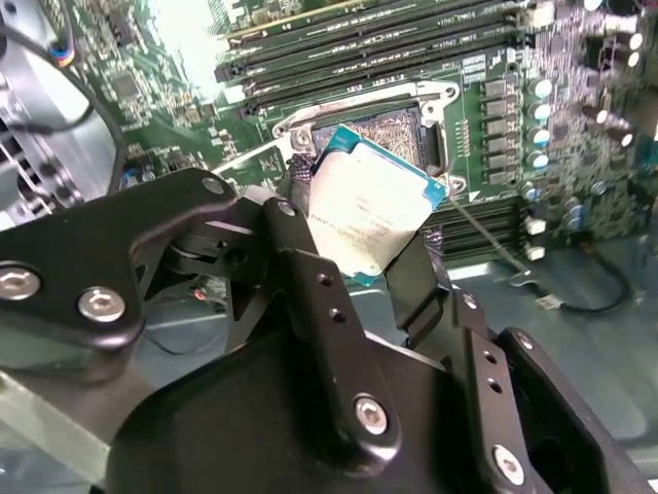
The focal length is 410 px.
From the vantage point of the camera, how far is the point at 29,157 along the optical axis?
0.823ft

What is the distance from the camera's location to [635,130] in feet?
0.703

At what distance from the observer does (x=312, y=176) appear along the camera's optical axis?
13.8 cm

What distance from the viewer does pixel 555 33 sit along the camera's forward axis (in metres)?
0.197

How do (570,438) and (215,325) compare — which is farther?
(215,325)

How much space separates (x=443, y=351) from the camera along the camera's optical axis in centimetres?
10.2

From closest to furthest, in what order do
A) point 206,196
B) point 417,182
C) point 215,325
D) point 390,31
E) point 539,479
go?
point 539,479
point 206,196
point 417,182
point 390,31
point 215,325

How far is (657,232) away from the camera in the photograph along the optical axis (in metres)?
0.246

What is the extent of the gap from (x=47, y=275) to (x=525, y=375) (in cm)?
10.6

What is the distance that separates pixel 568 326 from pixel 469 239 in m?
0.076

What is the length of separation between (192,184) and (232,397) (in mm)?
57

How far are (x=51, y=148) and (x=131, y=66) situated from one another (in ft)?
0.290

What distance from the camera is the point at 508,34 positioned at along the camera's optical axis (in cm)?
19.6

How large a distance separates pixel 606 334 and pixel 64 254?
0.243m

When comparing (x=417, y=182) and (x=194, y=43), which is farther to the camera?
(x=194, y=43)

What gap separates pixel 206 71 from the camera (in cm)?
21.3

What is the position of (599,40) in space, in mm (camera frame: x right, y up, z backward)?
(132, 99, -195)

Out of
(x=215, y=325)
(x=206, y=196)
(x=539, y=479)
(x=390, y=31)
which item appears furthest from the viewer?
(x=215, y=325)

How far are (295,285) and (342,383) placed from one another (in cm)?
2.4

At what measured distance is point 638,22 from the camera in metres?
0.190

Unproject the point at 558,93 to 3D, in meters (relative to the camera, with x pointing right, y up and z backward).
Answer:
(0.122, 0.080, -0.212)

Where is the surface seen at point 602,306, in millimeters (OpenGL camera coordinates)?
(154, -34, -225)

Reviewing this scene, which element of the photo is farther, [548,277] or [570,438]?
[548,277]
